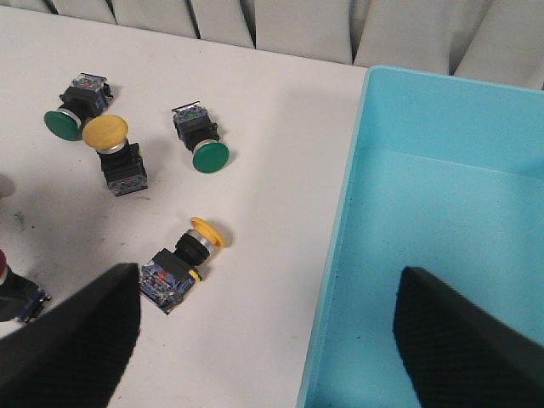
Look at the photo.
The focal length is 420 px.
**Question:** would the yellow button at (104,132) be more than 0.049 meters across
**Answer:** No

